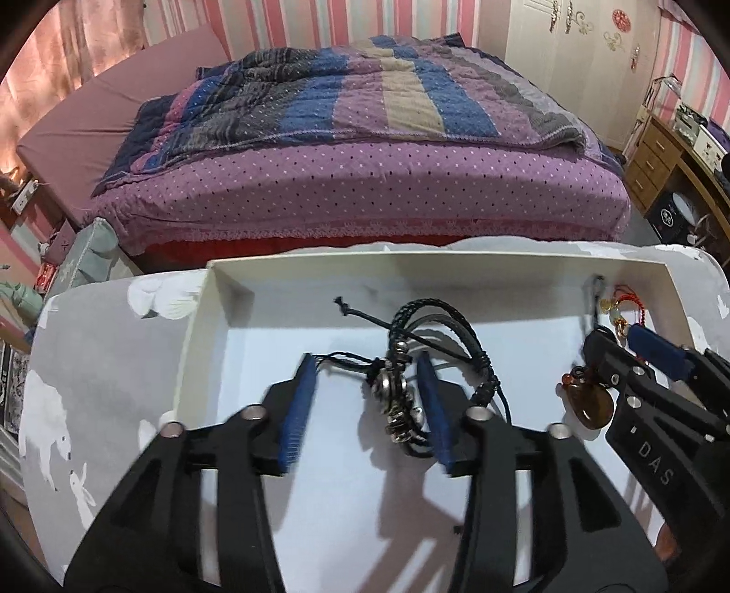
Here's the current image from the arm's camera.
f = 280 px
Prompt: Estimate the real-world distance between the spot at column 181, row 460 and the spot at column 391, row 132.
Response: 81.1 centimetres

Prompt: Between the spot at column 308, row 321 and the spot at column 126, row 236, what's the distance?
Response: 111.8 centimetres

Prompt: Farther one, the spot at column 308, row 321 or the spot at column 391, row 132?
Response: the spot at column 391, row 132

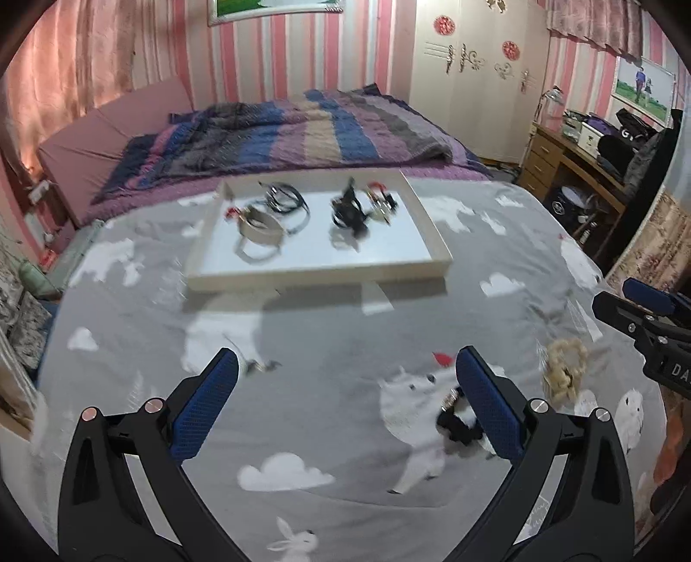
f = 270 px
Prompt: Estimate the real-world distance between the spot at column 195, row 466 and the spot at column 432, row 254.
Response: 38.0 centimetres

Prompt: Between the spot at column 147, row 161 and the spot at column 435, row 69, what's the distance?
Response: 235.9 centimetres

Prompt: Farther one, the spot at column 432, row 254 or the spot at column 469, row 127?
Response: the spot at column 469, row 127

